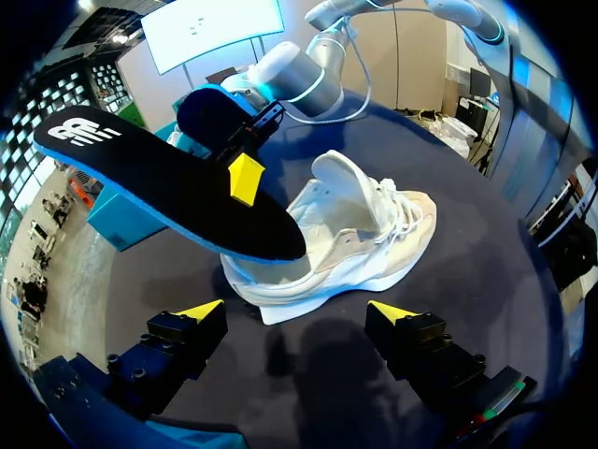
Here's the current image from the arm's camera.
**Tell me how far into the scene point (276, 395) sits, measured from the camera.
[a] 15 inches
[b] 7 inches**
b

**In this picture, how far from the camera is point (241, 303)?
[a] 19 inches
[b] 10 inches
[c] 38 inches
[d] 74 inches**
b

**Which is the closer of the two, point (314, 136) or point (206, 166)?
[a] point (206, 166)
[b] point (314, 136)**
a

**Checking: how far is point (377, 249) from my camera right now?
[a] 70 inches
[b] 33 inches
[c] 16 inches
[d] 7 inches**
d

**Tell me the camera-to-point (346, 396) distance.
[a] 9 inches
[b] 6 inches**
b

